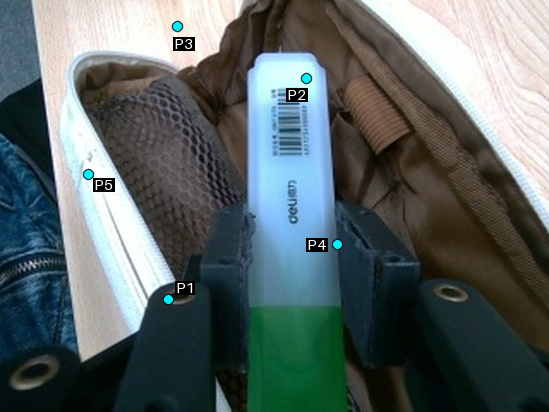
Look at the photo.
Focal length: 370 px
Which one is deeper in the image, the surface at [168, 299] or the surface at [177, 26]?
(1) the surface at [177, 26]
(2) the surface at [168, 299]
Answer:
1
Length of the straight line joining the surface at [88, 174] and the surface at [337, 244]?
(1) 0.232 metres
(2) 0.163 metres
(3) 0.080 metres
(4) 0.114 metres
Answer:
3
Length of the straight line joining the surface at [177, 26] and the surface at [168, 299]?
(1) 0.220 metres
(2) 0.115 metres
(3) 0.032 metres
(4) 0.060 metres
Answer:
1
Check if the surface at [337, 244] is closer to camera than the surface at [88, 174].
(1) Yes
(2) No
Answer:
1
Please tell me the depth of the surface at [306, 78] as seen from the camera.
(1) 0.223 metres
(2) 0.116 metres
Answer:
2
